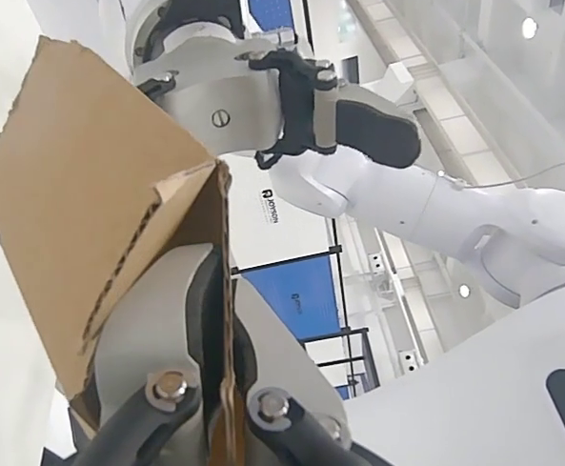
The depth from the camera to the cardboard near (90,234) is 4.2 inches.
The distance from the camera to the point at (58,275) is 4.2 inches.
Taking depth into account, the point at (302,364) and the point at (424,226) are 19.5 inches apart.
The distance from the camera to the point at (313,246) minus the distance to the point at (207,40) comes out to 164.5 inches.
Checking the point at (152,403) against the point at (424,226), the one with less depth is the point at (152,403).
